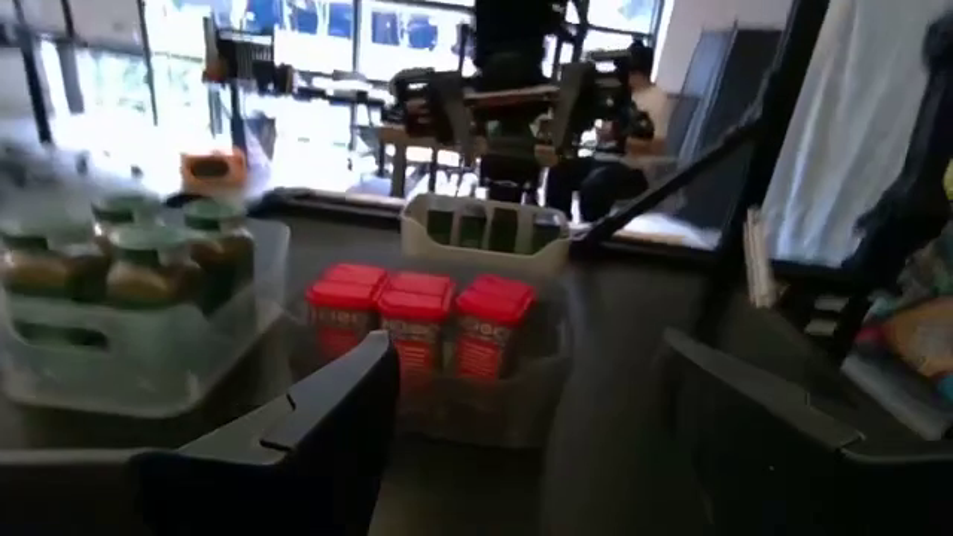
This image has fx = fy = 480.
The horizontal offset in the image from the tool tip to the jar at pixel (224,243) is 8.3in to the left.
Centering the tool tip on the red square-topped spice container at pixel (346,291) calls for a sideways translation of 4.2in to the left.
